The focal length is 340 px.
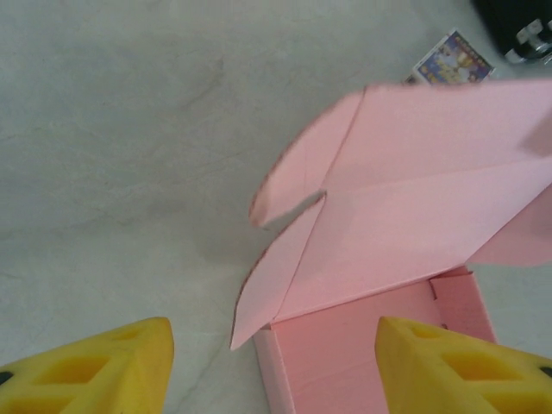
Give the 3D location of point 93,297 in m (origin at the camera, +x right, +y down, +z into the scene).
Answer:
(-0.104, 0.053, 0.198)

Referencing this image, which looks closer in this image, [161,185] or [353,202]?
[353,202]

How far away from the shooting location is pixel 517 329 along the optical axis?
0.915 ft

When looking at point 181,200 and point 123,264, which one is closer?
point 123,264

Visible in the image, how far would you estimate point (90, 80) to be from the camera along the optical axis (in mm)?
233

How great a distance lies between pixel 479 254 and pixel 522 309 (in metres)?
0.11

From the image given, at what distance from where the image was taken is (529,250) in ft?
0.67

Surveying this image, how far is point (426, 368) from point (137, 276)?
0.597 feet

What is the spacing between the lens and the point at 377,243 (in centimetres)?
16.1

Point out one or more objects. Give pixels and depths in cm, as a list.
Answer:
- small printed pack (450, 60): 31.9 cm

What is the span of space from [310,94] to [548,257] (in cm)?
20.0

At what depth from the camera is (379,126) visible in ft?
0.31

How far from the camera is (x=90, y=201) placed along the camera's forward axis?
21.2 cm

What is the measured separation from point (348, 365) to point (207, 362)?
96 millimetres

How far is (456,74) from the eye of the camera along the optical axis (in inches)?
12.47

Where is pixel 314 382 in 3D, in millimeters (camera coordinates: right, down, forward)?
(28, 114, 220)

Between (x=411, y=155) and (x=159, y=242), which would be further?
(x=159, y=242)

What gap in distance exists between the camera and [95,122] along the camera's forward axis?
226 millimetres
